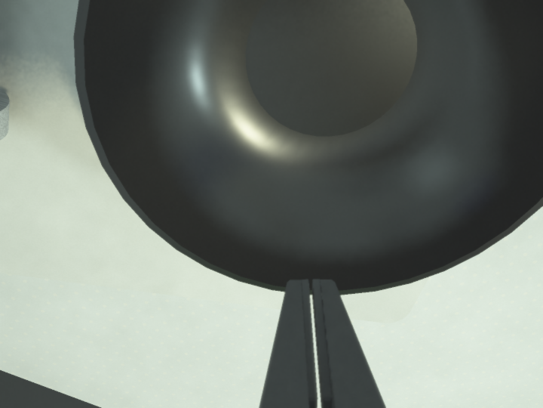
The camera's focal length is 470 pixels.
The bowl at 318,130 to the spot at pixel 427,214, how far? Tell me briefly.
Straight line: 6.2 centimeters.
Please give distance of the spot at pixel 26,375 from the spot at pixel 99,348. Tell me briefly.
6.5 centimeters or so.
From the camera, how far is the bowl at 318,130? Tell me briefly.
21.8 centimeters from the camera.
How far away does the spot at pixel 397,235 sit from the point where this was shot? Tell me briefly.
21.8 centimeters.
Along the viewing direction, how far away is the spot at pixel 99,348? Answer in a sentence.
The spot at pixel 99,348 sits about 31.9 centimeters away.
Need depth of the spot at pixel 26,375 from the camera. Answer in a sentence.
It's 33.6 centimeters away.
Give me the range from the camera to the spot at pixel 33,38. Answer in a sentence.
The depth is 19.7 centimeters.
